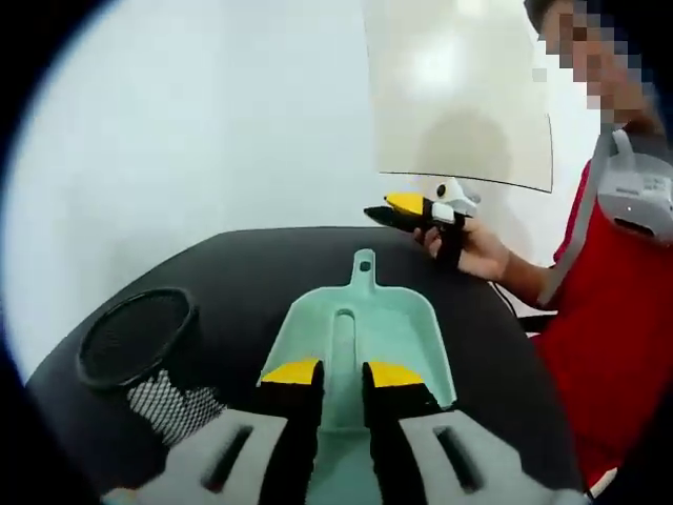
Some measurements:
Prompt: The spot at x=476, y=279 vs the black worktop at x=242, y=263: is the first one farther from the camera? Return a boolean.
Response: False

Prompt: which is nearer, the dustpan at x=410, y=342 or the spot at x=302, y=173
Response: The dustpan at x=410, y=342

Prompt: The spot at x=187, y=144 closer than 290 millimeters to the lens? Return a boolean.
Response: False

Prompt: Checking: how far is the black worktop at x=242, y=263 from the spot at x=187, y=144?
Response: 436 millimeters

